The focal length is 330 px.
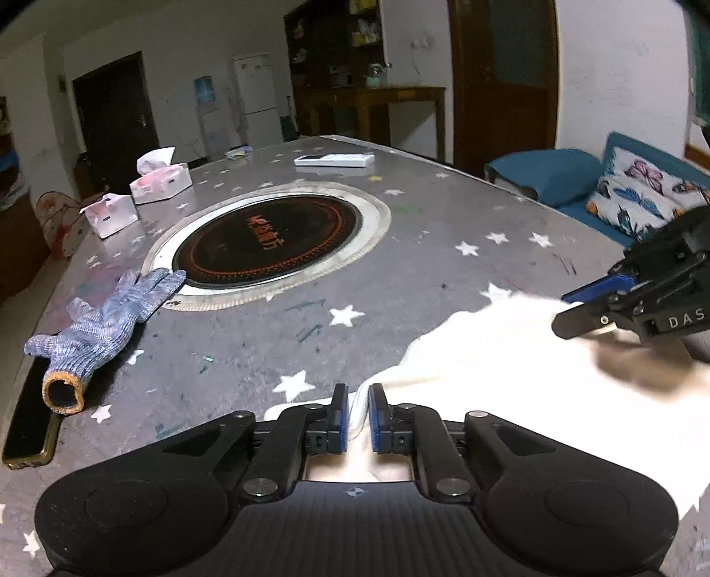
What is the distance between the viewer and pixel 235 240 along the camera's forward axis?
37.3 cm

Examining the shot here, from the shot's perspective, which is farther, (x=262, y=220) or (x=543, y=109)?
(x=543, y=109)

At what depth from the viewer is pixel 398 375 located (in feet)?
0.556

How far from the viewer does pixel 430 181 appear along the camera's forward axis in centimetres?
46.2

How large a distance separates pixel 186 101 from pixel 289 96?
1.457m

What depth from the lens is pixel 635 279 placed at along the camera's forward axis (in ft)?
0.499

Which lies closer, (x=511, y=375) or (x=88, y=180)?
(x=511, y=375)

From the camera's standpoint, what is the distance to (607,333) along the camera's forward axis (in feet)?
0.587

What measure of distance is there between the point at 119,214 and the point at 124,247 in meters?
0.117

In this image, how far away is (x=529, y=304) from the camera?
20.9 cm

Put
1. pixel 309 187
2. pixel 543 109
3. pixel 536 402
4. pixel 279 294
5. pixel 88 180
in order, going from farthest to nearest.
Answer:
1. pixel 88 180
2. pixel 543 109
3. pixel 309 187
4. pixel 279 294
5. pixel 536 402

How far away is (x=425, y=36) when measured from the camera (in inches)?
71.49

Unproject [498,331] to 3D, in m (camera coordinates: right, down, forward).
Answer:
(0.087, 0.012, 0.187)

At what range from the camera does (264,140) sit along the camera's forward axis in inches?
150.97

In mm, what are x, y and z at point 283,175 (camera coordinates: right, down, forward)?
(-136, -252, 563)

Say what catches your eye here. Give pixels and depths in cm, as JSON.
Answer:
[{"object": "grey star-patterned table", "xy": [422, 249], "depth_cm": 30.5}, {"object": "cream garment", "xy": [497, 364], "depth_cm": 17.1}, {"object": "white remote", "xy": [333, 160], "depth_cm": 55.7}, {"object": "blue knit glove", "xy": [102, 324], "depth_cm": 23.3}, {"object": "round black hotplate", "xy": [271, 240], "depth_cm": 36.2}, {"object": "blue sofa", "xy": [556, 175], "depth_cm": 98.5}]

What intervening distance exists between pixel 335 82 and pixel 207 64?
1.799 meters

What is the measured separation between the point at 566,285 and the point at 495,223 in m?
0.127
